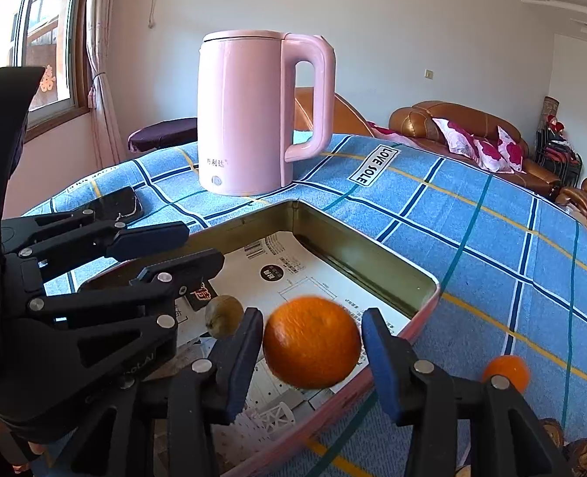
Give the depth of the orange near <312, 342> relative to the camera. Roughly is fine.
10 cm
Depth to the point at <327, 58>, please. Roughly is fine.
25 cm
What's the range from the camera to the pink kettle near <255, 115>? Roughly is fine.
29 cm
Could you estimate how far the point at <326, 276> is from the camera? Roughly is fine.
22 cm
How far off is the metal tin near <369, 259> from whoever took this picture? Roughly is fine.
19 cm
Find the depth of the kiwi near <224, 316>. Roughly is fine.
14 cm
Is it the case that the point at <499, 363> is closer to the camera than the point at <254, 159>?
yes
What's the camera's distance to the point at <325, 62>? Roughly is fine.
26 cm
